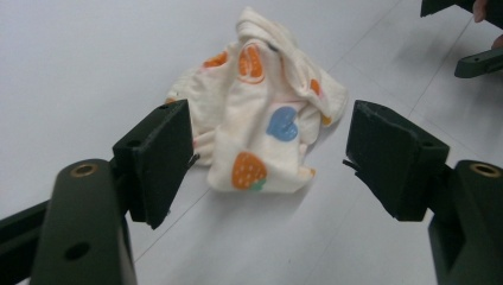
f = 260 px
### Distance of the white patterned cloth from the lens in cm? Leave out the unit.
17.3

